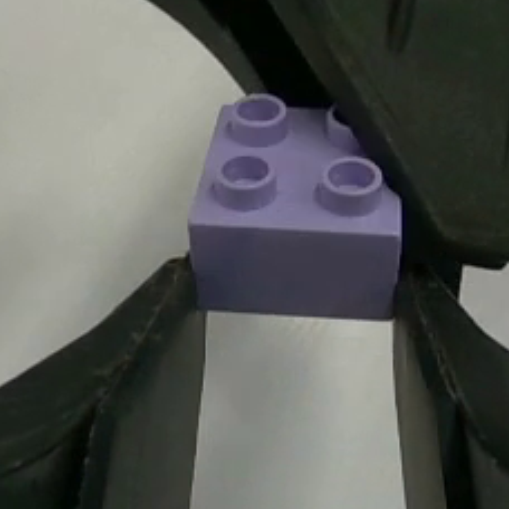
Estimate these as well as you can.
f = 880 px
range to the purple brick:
13.0 centimeters.
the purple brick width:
3.1 centimeters.
